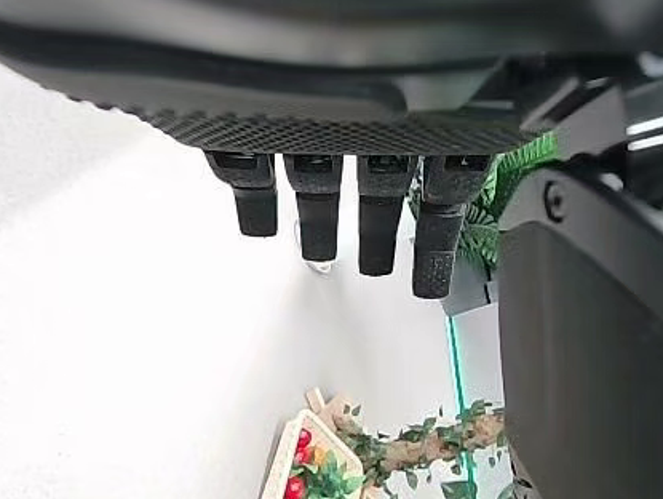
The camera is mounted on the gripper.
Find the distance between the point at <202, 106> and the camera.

0.068 meters.

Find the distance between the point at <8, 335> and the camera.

0.776 meters.

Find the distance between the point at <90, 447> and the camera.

0.816 meters.

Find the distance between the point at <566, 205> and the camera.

0.058 meters.

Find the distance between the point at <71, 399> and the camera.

0.822 meters.

